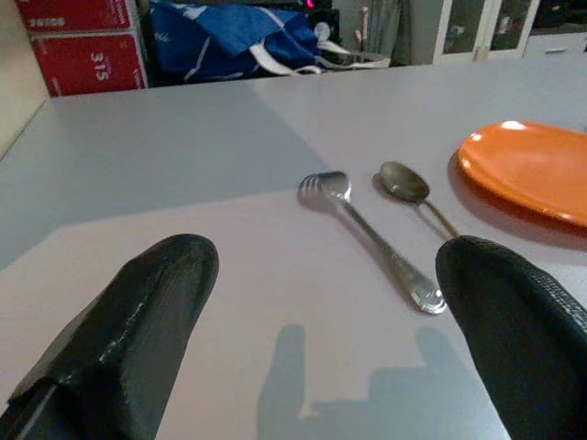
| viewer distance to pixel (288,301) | 0.24m |
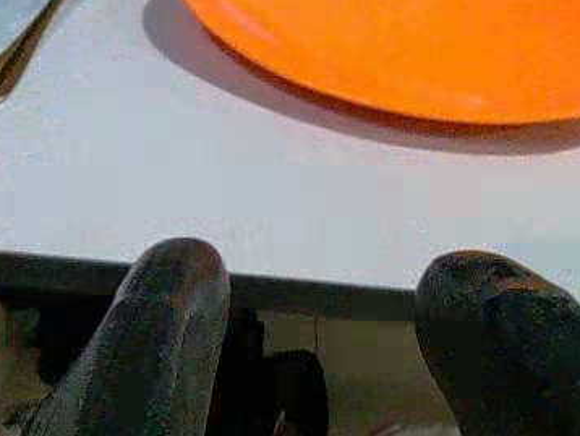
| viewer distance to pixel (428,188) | 0.24m |
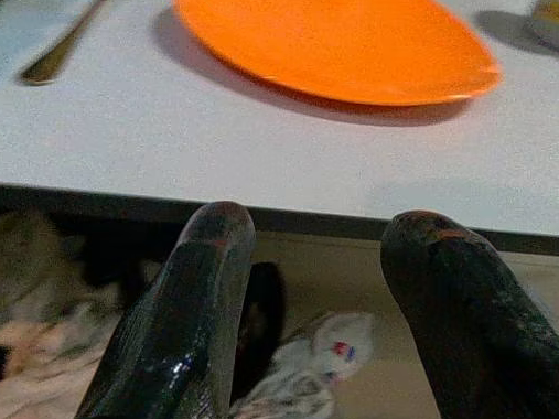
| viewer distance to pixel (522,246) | 0.22m |
